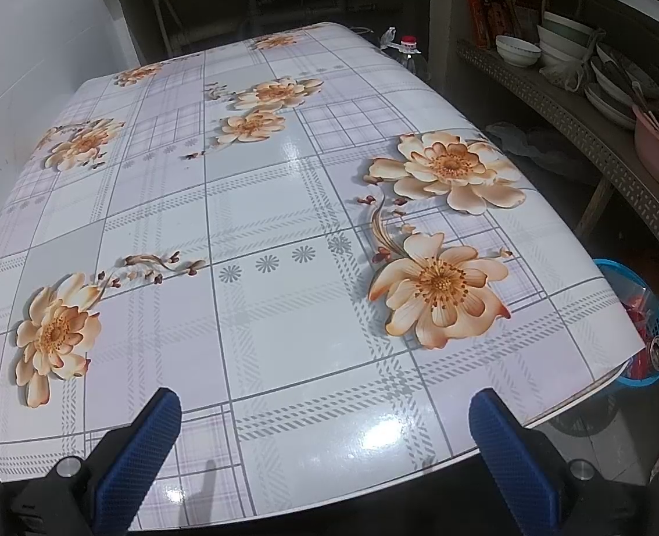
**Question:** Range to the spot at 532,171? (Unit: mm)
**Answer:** 1003 mm from the camera.

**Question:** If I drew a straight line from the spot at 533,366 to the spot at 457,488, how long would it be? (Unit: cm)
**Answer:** Close to 8 cm.

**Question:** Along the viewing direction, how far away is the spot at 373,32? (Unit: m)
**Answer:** It's 1.20 m away.

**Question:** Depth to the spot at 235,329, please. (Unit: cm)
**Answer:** Somewhere near 20 cm.

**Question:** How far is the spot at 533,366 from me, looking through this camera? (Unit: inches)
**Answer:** It's about 7 in away.

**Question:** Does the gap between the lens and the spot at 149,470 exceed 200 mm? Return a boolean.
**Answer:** False

